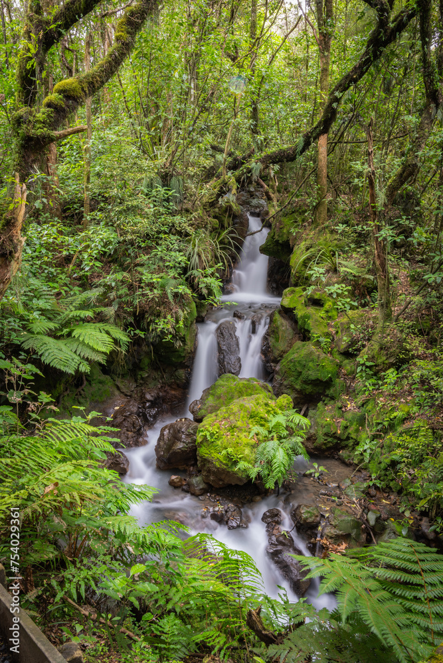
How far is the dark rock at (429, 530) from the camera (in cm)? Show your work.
Opposite edges: (423, 517), (433, 539)
Physical size ≈ 27.4 cm
Size in the image = √((433 − 423)² + (539 − 517)²) = 24 px
Focal length ≈ 340 px
Depth = focal length × physical size ÷ size in the image = 340 × 27.4 ÷ 24 = 388.2 cm
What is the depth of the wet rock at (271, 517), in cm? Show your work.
Opposite edges: (261, 519), (282, 519)
Physical size ≈ 31.4 cm
Size in the image = 282 − 261 = 21 px
Depth = focal length × physical size ÷ size in the image = 340 × 31.4 ÷ 21 = 508.4 cm
